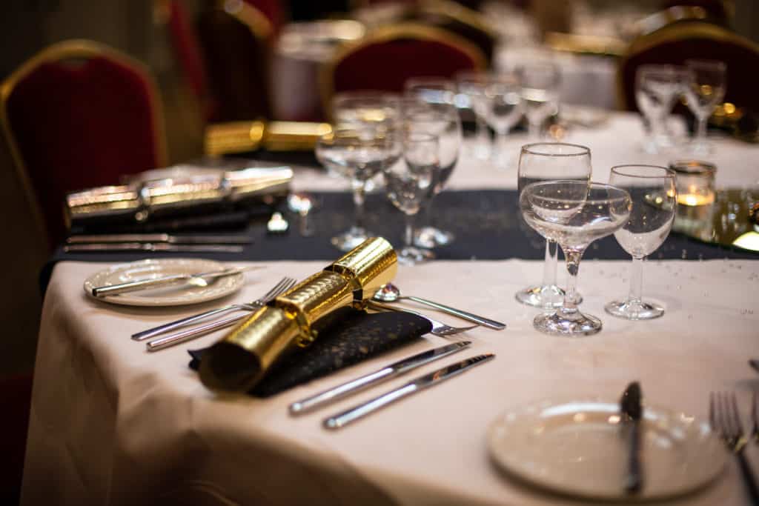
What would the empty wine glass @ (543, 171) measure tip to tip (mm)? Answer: 156
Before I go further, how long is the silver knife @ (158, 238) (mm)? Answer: 203
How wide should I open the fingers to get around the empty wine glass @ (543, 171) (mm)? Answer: 63
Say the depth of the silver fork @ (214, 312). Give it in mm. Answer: 1107
